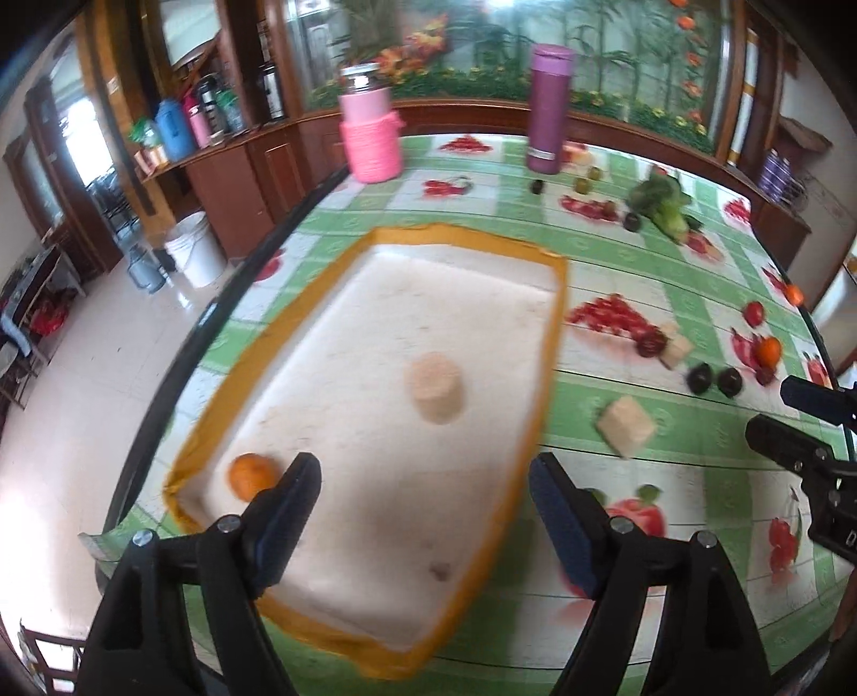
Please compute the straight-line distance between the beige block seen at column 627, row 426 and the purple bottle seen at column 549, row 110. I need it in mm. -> Just about 443 millimeters.
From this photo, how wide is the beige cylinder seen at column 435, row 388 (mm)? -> Somewhere near 33 millimeters.
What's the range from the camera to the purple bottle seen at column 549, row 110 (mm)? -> About 338 millimeters.
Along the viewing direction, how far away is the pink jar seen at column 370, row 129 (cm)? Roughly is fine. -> About 35 centimeters from the camera.
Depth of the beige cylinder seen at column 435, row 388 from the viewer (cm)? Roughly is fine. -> The depth is 19 centimeters.
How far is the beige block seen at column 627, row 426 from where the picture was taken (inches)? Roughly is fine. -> Approximately 7 inches.
